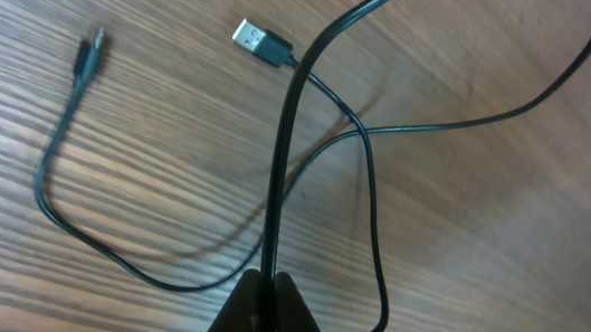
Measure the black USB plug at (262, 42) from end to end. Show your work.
Actual size ≈ 3.2 cm
Edge pixels: (237, 28), (291, 60)
Size in the image = √((291 − 237)² + (60 − 28)²) = 63 px
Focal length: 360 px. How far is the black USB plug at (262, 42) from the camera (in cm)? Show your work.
Distance = focal length × actual size / size in the image = 360 × 3.2 / 63 = 18.3 cm
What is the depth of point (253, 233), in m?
0.230
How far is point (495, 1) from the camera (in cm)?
23.5
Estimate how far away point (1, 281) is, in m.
0.183
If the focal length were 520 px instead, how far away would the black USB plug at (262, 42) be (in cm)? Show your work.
Distance = focal length × actual size / size in the image = 520 × 3.2 / 63 = 26.4 cm
